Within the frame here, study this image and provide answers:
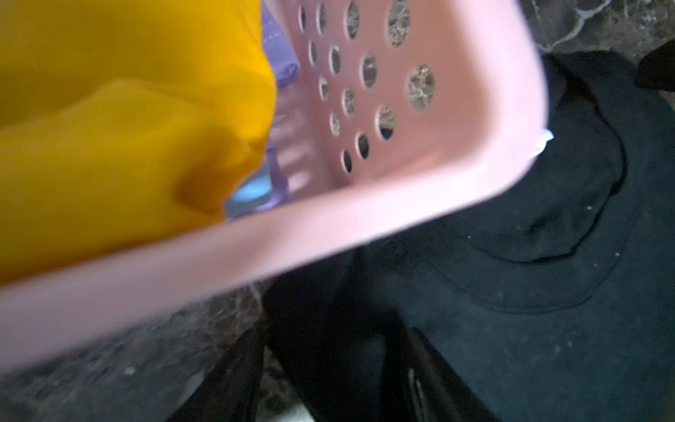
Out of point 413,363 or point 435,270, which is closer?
point 413,363

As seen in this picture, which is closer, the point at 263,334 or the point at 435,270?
the point at 263,334

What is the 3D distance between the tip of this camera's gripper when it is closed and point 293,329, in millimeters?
17

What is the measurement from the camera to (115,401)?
0.282 feet

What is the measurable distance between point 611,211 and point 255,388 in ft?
0.656

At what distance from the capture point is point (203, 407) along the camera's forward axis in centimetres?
5.8

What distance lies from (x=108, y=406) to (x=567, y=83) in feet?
0.873

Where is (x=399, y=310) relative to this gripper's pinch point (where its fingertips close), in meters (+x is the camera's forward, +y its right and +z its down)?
(0.008, 0.030, -0.007)

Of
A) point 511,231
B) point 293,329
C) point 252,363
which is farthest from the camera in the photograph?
point 511,231

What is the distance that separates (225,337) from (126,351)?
0.035 metres

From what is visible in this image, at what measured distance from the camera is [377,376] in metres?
0.094

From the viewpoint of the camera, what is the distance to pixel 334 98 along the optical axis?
0.092 metres

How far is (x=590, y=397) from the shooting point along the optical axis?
0.118 metres

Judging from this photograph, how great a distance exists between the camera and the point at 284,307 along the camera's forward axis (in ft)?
0.334

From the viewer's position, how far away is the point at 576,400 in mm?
116

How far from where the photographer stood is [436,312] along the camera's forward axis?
106 mm

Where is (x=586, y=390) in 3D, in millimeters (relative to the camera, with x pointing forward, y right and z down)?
(118, 128, 87)

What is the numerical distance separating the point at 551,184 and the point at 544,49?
101 millimetres

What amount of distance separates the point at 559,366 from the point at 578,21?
230mm

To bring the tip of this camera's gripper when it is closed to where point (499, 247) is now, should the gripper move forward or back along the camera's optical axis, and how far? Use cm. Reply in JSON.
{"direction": "forward", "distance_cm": 2.5}

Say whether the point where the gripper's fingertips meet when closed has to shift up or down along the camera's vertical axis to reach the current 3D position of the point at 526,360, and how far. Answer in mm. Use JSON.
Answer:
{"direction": "down", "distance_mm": 19}

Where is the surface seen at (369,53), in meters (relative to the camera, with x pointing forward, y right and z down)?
(0.066, 0.011, -0.040)

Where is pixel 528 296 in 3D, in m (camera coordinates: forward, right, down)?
(0.118, 0.098, 0.043)

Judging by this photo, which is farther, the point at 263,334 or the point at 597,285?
the point at 597,285

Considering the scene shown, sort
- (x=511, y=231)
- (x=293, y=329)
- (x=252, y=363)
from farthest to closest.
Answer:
(x=511, y=231) > (x=293, y=329) > (x=252, y=363)

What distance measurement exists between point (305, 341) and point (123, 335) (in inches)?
2.70

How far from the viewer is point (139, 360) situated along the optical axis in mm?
90
